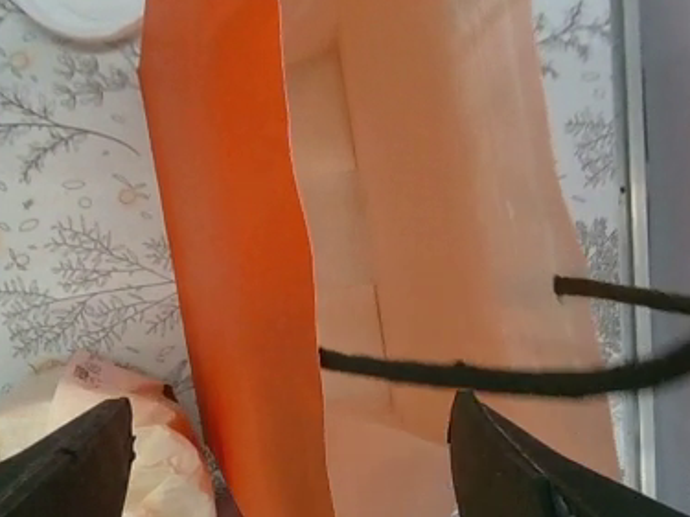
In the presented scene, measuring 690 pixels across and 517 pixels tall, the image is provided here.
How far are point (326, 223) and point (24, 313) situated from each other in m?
0.17

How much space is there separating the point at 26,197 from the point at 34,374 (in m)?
0.09

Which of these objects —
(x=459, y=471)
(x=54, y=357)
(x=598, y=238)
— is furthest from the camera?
(x=598, y=238)

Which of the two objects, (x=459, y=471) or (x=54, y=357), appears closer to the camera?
(x=459, y=471)

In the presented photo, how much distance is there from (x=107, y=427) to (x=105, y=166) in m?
0.29

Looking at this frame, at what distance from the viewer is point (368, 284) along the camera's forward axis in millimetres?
409

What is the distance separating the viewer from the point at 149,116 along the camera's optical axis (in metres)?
0.37

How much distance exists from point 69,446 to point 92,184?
30.0 centimetres

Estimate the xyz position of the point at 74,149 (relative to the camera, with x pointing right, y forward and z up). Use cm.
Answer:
(-14.5, 38.3, 5.8)

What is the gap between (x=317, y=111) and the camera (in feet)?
1.32

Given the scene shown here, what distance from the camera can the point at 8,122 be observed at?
376 millimetres

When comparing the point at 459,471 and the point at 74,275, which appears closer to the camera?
the point at 459,471

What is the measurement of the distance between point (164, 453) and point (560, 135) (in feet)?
0.98

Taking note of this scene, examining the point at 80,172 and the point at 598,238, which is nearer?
the point at 80,172

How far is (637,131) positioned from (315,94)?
202 mm

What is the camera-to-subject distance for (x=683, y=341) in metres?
0.45

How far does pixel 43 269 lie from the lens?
0.38m

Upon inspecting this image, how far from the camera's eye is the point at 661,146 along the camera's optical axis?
0.46m

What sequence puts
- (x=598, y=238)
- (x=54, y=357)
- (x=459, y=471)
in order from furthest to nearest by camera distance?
(x=598, y=238) > (x=54, y=357) > (x=459, y=471)

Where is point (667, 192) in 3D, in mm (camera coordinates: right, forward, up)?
(195, 455, 39)

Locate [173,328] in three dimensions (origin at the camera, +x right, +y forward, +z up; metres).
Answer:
(-0.094, 0.391, -0.039)

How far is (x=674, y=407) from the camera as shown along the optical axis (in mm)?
463

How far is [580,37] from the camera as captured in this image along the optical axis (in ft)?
1.48
